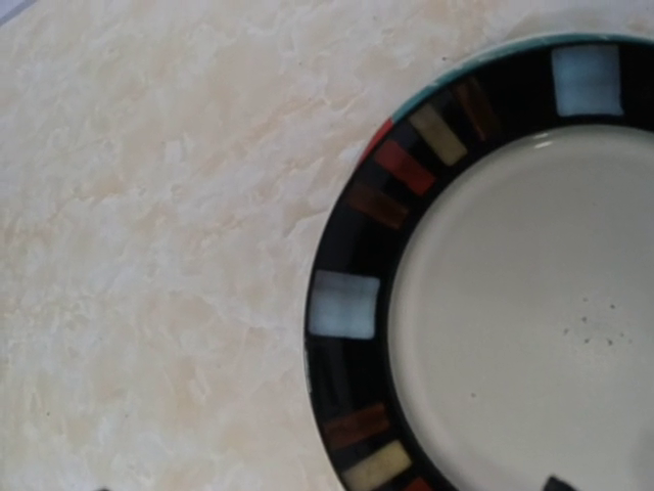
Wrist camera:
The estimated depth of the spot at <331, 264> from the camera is 21 centimetres.
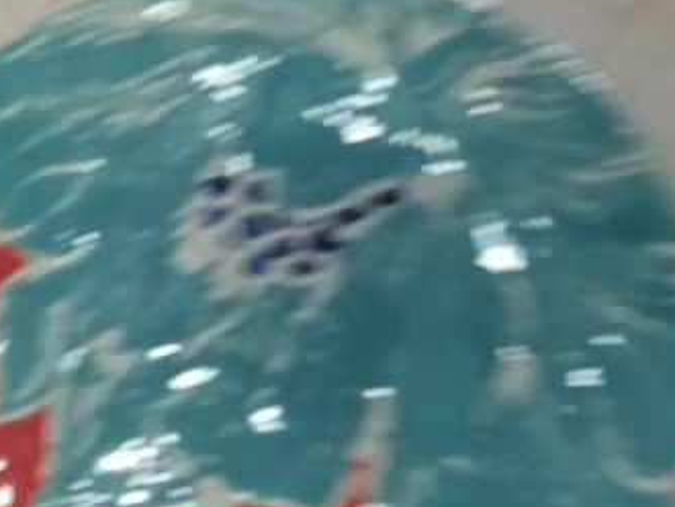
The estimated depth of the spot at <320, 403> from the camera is 22 centimetres.
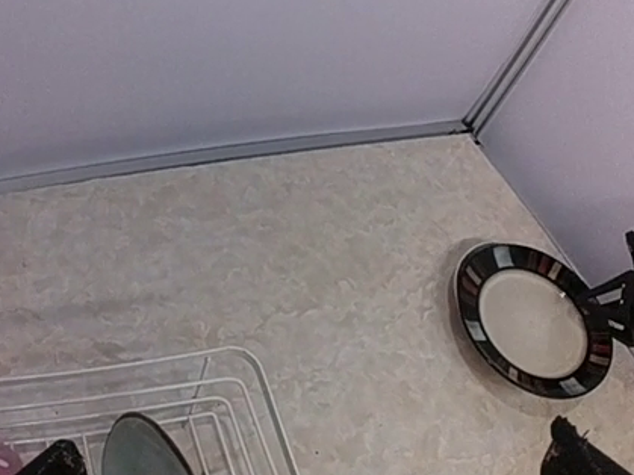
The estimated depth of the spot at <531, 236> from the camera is 78 centimetres.
